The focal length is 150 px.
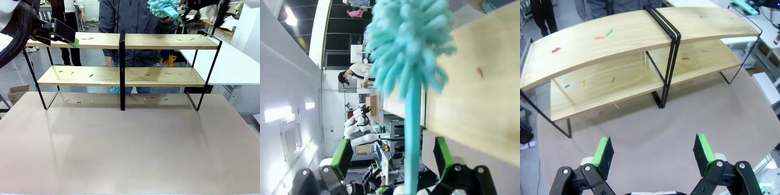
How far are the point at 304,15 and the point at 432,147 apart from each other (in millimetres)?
6263

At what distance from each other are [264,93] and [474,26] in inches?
104.46

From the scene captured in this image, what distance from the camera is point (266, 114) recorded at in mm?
1731

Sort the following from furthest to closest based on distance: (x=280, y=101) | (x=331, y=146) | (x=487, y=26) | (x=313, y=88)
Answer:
(x=331, y=146)
(x=313, y=88)
(x=280, y=101)
(x=487, y=26)

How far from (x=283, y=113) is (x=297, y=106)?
2.961 ft

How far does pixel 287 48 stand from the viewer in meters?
2.368

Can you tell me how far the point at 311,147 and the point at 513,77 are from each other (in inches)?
190.34

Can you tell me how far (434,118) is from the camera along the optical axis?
0.310m

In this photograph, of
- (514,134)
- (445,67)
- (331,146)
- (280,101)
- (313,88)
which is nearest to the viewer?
(514,134)

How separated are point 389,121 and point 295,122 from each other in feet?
7.524

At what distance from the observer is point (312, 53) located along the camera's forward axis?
16.262 feet

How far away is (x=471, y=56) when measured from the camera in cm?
20.3

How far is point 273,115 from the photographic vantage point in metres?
1.969

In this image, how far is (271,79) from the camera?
1.963 m

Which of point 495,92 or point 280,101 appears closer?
point 495,92

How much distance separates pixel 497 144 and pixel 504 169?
42.2 centimetres

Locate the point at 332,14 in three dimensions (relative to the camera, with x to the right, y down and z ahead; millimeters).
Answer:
(-2430, -3648, 5149)

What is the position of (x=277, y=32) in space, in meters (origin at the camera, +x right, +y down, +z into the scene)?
(-1.988, -1.188, 1.817)

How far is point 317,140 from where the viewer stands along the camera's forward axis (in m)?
5.093

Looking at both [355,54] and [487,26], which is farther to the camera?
[355,54]

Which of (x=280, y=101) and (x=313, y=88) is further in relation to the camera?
(x=313, y=88)

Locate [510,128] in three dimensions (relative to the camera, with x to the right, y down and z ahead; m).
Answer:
(0.150, 0.036, 0.136)

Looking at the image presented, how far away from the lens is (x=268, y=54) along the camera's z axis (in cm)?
174.5
